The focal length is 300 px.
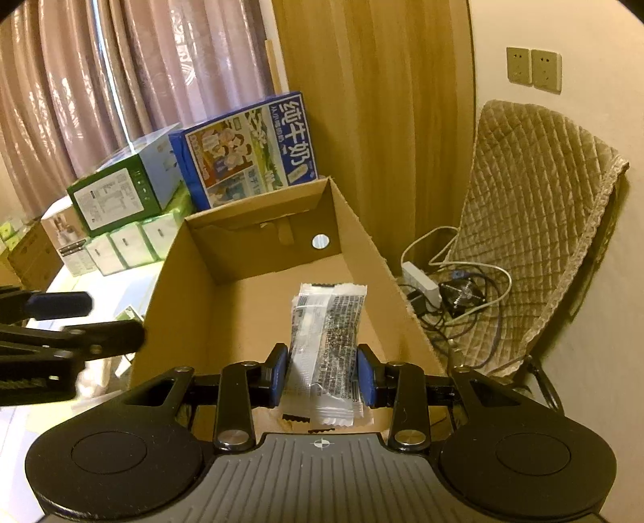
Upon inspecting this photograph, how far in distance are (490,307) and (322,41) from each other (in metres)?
0.773

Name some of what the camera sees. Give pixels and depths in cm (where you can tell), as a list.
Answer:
- clear printed sachet (328, 342)
- white power strip (421, 277): 75.7 cm
- wooden panel (374, 120): 67.5 cm
- quilted chair (535, 225): 50.6 cm
- open cardboard box (362, 241): 29.3 cm
- blue milk carton box (246, 145): 53.4 cm

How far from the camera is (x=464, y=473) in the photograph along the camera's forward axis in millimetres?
44

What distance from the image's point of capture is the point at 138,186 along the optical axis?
0.465 m

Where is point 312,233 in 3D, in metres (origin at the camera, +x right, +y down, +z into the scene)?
(-0.012, -0.066, 0.444)

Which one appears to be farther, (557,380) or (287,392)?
(557,380)

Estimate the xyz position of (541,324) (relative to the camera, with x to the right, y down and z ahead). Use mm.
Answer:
(464, 96, 508)

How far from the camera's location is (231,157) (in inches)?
20.62

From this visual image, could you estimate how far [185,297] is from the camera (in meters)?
0.339

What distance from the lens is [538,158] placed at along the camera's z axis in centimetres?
45.6

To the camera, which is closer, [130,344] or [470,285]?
[130,344]

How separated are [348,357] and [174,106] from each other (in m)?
1.572

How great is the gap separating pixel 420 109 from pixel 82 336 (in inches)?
32.26

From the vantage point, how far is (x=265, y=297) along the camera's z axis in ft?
1.415

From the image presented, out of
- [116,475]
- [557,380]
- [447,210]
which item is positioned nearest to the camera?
[116,475]

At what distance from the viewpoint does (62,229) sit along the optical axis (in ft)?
1.657

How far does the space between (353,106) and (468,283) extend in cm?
55.8

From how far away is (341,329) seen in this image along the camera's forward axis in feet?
0.478
